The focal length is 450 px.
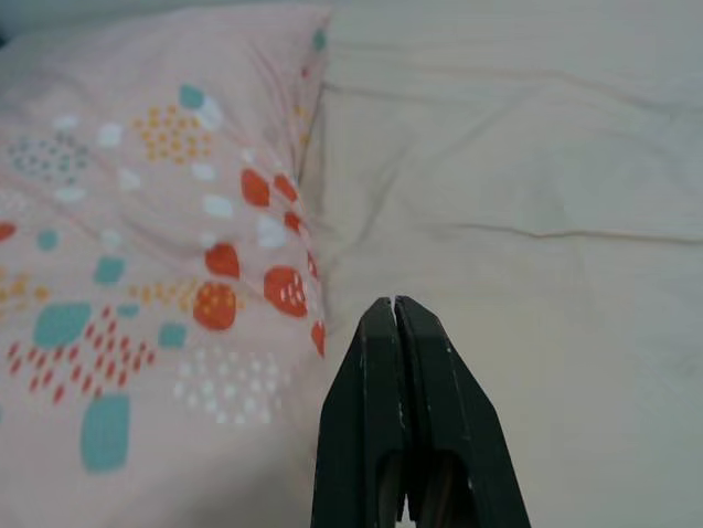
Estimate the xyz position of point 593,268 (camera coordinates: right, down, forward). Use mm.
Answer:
(218, 5, 406)

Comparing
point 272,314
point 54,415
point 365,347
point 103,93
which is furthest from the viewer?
point 103,93

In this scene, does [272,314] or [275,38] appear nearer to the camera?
[272,314]

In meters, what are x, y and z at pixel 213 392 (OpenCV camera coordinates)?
(-0.079, 0.074, 0.258)

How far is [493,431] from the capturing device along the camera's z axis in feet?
0.227

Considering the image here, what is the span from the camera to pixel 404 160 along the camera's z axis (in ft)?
1.710

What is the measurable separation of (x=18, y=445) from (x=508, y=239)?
0.398 meters

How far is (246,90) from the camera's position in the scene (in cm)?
40.7

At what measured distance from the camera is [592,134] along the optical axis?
1.675ft

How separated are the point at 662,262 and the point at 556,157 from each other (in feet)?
0.518

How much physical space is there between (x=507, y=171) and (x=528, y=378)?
237 mm

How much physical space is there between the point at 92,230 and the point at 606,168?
0.484m

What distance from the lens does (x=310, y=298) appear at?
0.353 metres

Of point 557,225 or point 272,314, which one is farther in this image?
point 557,225

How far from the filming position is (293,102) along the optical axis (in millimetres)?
467

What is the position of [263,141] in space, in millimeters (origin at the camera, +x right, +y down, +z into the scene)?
(-78, -107, 395)

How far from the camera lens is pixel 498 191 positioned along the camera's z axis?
18.71 inches

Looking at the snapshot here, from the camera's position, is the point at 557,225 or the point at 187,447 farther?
the point at 557,225

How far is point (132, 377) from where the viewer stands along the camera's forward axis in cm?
24.9

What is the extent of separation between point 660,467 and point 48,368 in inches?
15.16

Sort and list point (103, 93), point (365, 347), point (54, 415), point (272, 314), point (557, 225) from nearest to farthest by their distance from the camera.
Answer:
point (365, 347) → point (54, 415) → point (272, 314) → point (103, 93) → point (557, 225)

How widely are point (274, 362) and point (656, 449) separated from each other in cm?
26.8

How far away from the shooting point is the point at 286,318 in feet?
1.059
